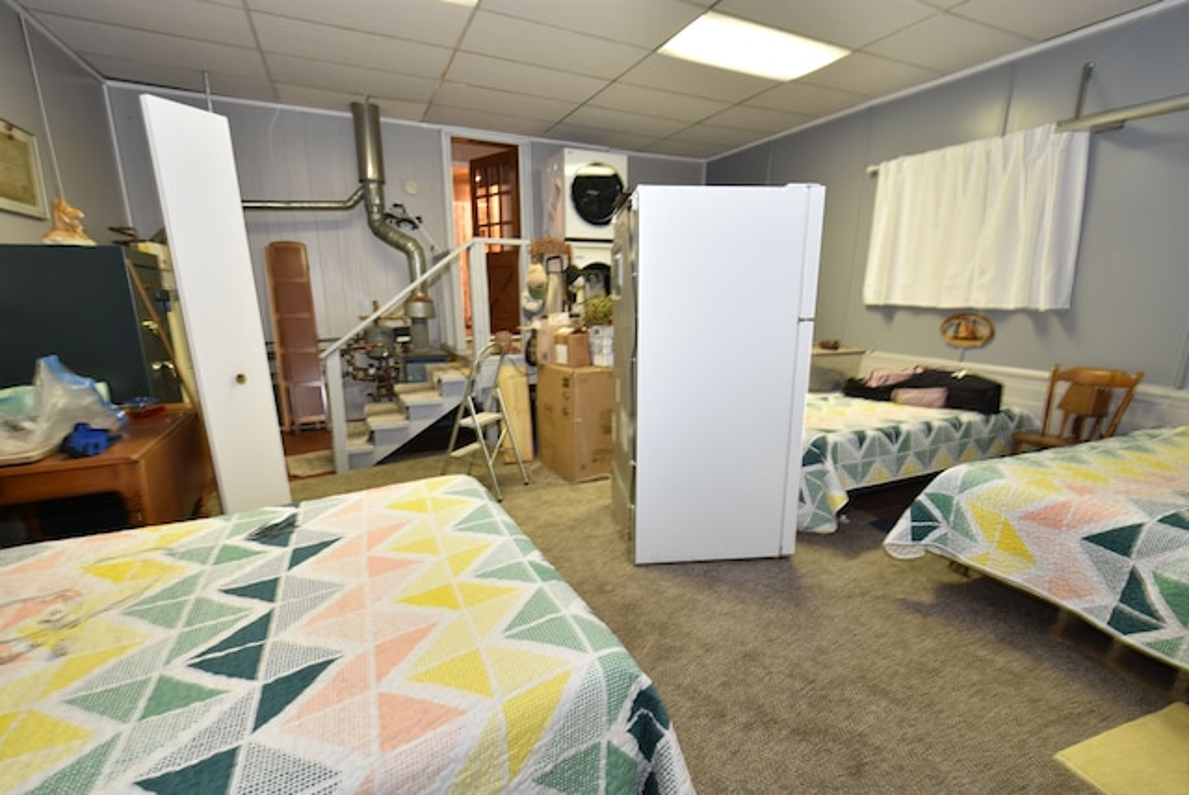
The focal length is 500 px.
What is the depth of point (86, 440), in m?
1.69
